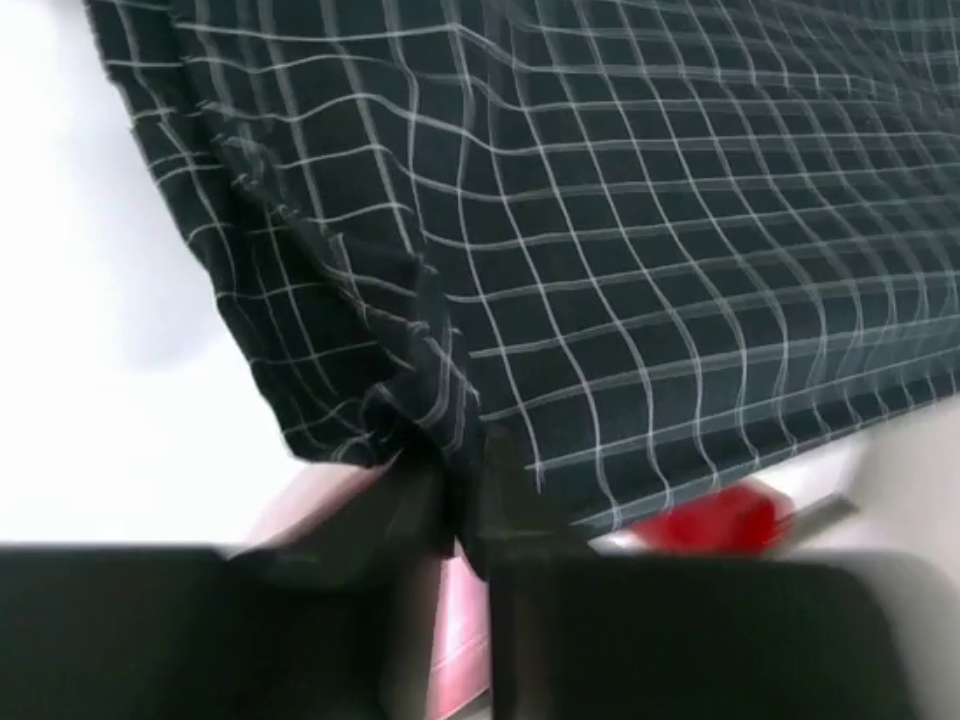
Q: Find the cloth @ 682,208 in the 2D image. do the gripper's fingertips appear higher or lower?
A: Lower.
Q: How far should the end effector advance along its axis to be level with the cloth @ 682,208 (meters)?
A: 0.093 meters.
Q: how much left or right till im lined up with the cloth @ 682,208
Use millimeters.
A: Right 66 millimeters.
